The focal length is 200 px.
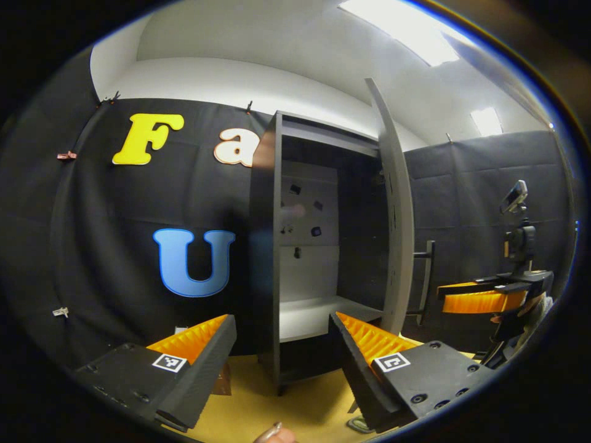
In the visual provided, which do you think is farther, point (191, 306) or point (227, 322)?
point (191, 306)

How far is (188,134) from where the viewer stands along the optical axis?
27.28 inches

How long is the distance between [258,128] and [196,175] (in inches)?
16.55

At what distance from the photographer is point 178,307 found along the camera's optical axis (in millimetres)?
608

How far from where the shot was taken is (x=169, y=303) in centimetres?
59.2

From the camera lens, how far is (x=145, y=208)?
587 mm

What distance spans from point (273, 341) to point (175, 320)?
499mm

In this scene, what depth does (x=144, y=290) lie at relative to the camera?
54.6 cm

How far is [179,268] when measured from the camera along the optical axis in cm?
63.8

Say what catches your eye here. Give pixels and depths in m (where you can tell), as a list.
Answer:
- yellow-tan table (270, 412)
- pale shelf (319, 315): 0.528 m
- tall dark cabinet (265, 258): 0.449 m
- stand (518, 227)

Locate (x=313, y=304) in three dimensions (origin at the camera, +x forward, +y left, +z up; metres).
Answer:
(0.649, -0.068, -0.340)

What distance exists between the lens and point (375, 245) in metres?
0.616

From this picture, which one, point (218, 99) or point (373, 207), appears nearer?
point (373, 207)

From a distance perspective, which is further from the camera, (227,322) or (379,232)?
(379,232)

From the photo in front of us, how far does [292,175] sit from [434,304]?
1.262 m

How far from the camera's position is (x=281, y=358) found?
1.586ft

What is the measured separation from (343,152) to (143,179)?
752mm

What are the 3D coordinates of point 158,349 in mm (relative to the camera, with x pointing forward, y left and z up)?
(66, 74, -81)
